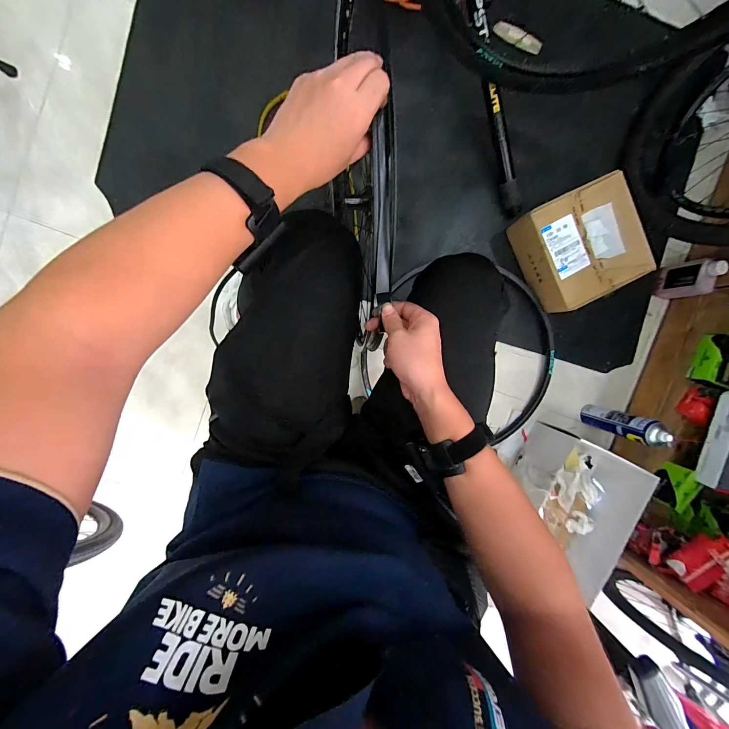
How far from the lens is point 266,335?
1.363 feet

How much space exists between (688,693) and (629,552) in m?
0.501

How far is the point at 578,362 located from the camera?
1019 millimetres

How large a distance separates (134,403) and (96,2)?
3.352ft

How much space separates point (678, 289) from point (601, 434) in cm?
47.4

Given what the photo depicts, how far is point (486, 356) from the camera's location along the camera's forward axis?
0.448 m

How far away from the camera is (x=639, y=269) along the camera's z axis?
830mm

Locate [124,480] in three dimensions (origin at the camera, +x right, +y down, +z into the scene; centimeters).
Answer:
(-60.6, 29.3, 81.0)

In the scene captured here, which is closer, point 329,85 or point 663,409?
point 329,85

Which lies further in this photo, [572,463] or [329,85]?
[572,463]

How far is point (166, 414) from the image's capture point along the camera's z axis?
35.53 inches

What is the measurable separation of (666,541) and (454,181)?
1.099 metres

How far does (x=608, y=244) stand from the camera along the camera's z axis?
830mm

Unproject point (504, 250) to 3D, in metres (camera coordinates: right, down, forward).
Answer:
(0.416, -0.338, 0.954)

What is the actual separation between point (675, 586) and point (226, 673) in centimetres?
111.5

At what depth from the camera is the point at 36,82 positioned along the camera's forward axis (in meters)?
0.825

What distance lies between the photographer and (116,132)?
871 mm

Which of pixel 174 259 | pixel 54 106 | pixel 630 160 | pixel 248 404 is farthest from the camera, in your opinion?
pixel 630 160

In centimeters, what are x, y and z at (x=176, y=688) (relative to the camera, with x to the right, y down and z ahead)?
(-8.8, 15.1, 15.0)

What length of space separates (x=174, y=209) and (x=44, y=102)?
107.9 centimetres

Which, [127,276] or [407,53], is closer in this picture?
[127,276]

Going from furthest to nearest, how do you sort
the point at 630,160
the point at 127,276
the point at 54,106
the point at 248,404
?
1. the point at 630,160
2. the point at 54,106
3. the point at 248,404
4. the point at 127,276

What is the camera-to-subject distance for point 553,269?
823mm
